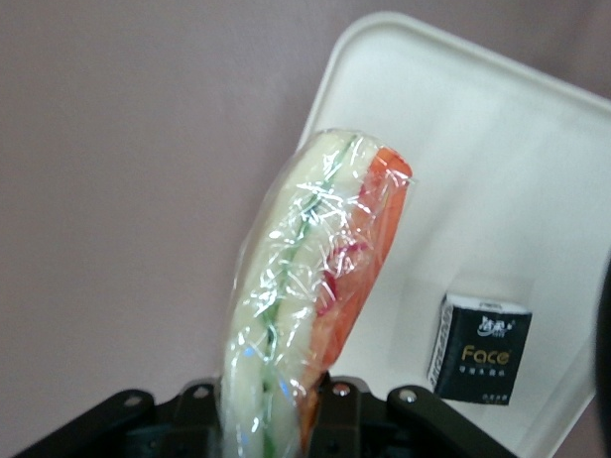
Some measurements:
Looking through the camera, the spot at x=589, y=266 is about 10.3 in away.
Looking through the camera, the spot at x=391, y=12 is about 9.0 in away.
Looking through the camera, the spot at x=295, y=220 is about 4.9 in away.
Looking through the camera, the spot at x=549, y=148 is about 9.6 in away.
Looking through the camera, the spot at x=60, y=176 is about 10.3 in away.
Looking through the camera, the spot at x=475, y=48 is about 9.1 in away.
